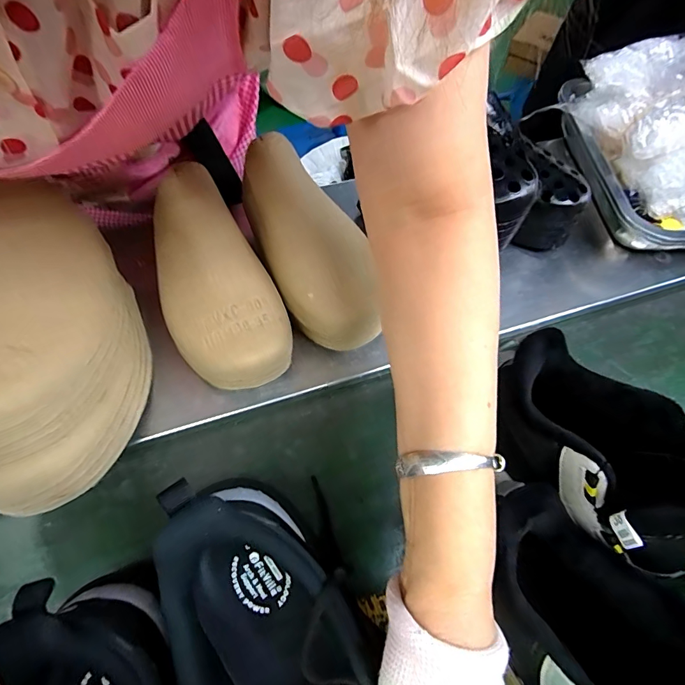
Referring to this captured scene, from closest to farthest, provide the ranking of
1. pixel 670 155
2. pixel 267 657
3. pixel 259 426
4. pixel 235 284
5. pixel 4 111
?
pixel 4 111 < pixel 267 657 < pixel 235 284 < pixel 259 426 < pixel 670 155

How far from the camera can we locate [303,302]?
327 mm

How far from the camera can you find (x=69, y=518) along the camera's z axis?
0.31 meters

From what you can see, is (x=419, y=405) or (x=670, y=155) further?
(x=670, y=155)

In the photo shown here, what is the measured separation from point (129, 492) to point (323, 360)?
0.624 ft

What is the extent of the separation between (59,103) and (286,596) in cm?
30.6

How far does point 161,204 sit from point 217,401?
0.572ft

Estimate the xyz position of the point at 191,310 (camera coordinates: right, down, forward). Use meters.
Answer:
(-0.122, -0.025, 0.323)

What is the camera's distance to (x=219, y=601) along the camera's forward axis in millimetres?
252

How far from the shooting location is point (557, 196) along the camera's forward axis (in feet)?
1.23

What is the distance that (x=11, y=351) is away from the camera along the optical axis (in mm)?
231

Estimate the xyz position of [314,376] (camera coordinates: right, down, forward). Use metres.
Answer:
(-0.025, 0.030, 0.356)

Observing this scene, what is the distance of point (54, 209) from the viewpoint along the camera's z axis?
0.28 metres

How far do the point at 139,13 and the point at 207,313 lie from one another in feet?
0.63

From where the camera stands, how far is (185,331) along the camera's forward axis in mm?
322

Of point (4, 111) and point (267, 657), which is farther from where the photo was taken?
point (267, 657)

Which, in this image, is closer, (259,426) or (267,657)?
(267,657)

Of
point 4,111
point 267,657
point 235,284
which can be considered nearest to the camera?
point 4,111

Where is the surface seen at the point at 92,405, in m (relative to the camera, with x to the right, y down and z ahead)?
(-0.168, 0.042, 0.270)

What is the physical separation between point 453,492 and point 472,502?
1.0cm

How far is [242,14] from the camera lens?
0.647ft

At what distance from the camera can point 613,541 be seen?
23.0 cm

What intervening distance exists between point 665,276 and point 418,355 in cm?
37.7
